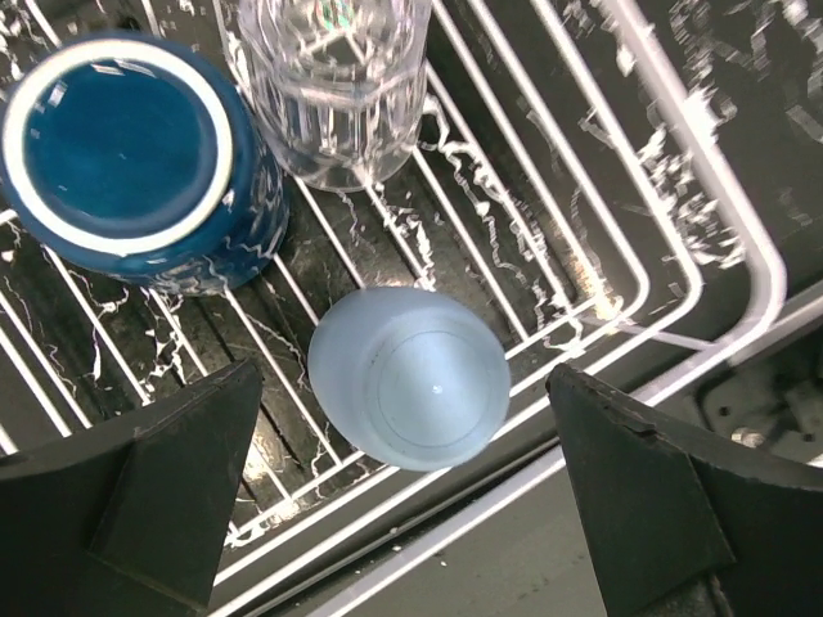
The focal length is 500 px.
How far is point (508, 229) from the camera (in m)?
0.288
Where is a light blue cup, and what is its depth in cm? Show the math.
Pixel: (409, 375)
Edges: (356, 445), (461, 306)
Apparent size = sqrt((461 - 356)**2 + (445 - 306)**2) = 174 px
Real size ~ 5.6 cm
Distance from the camera = focal length * real size / apparent size = 500 * 5.6 / 174 = 16.1 cm
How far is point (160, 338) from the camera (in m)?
0.268
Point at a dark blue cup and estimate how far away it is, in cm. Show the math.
Pixel: (138, 167)
Edges: (117, 278), (176, 45)
Apparent size = sqrt((176 - 117)**2 + (278 - 45)**2) = 240 px
Real size ~ 8.1 cm
Distance from the camera = focal length * real size / apparent size = 500 * 8.1 / 240 = 16.9 cm
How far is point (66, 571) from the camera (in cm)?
6.7
